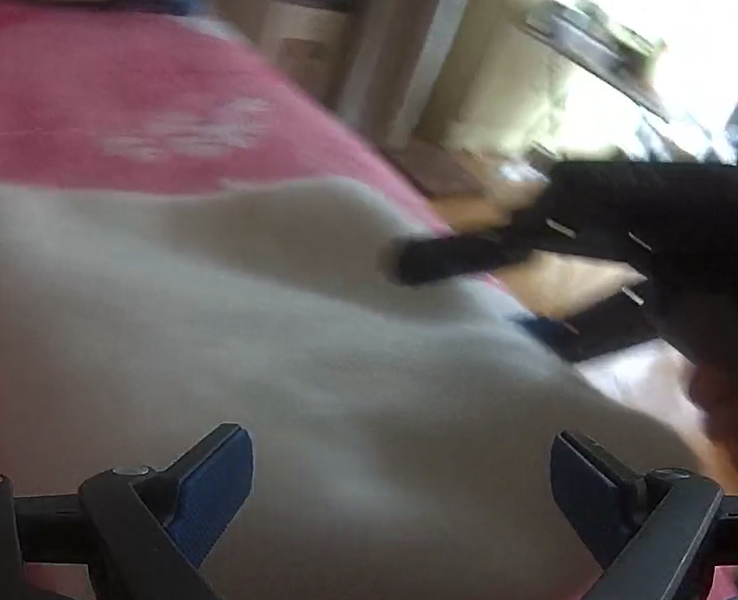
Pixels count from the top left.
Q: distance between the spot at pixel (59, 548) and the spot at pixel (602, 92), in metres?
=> 2.32 m
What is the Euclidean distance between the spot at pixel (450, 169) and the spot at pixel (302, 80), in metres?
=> 0.51 m
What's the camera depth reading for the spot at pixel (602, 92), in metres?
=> 2.12 m
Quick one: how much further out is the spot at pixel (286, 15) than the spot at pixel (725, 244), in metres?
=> 1.34 m
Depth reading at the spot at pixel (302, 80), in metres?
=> 1.75 m
